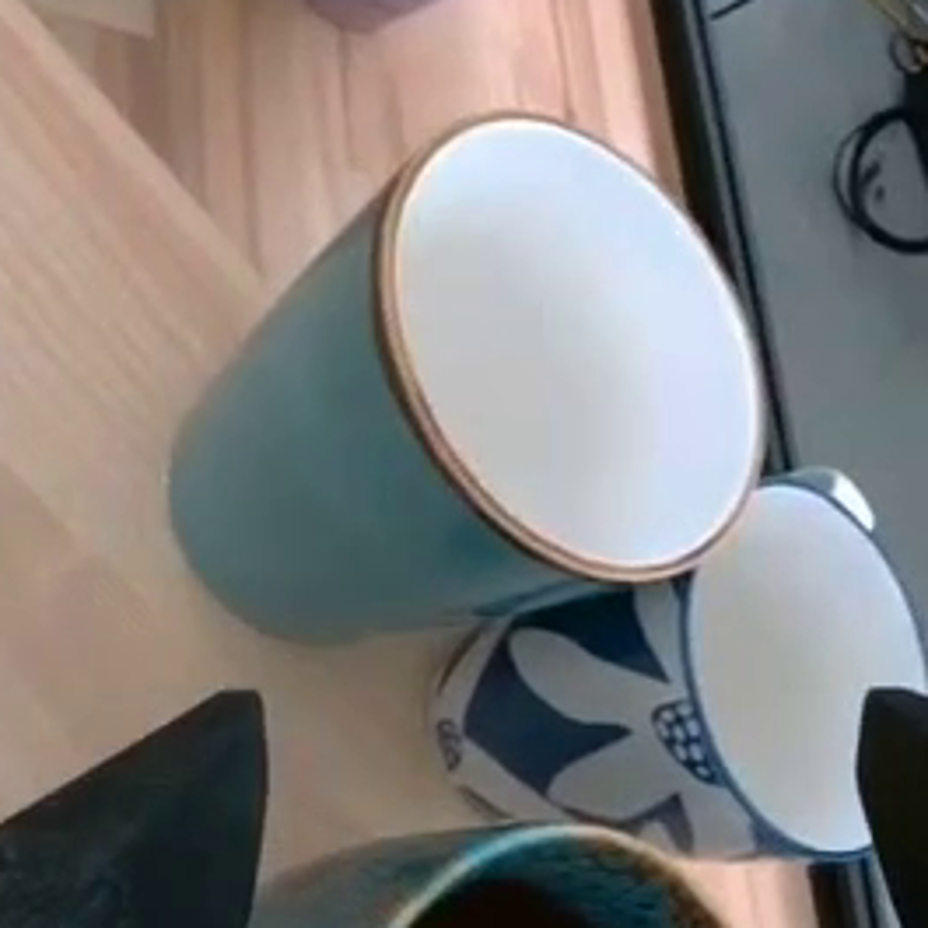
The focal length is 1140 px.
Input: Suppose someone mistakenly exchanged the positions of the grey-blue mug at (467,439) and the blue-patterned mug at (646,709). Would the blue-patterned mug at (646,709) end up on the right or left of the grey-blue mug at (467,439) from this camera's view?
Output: left
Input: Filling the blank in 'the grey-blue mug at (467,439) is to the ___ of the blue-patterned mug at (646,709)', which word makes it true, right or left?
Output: left
